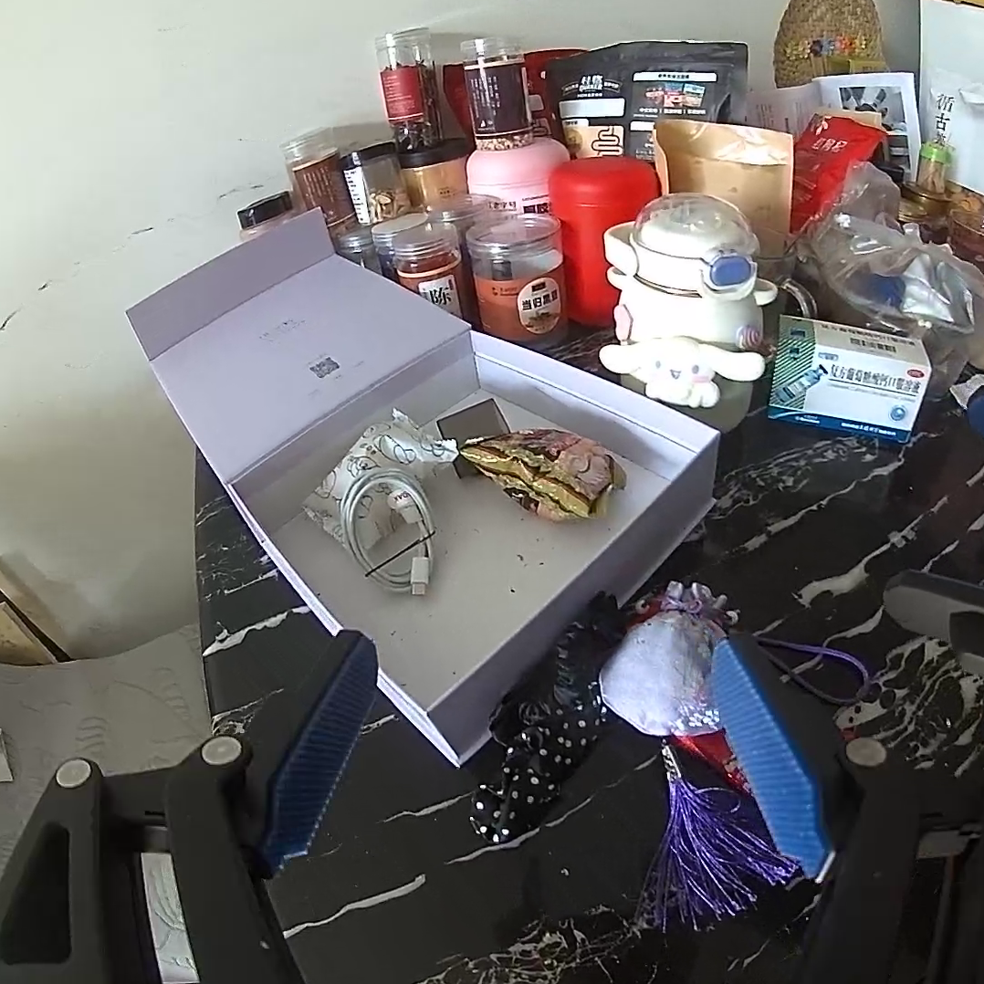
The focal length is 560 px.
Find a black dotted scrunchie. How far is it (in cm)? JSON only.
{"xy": [536, 761], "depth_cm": 22.5}
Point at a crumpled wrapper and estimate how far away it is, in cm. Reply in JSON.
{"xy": [381, 460], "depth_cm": 34.8}
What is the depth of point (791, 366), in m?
0.377
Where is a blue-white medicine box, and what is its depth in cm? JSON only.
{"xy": [845, 382], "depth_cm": 36.7}
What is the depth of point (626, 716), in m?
0.233
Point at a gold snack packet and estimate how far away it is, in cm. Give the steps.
Pixel: (545, 478)
Edge pixels: (516, 501), (565, 430)
Size in pixels = sqrt((565 - 516)^2 + (501 - 430)^2) = 86 px
True size ≈ 5.3 cm
Depth = focal length * true size / size in pixels = 560 * 5.3 / 86 = 34.5 cm
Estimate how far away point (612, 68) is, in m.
0.465
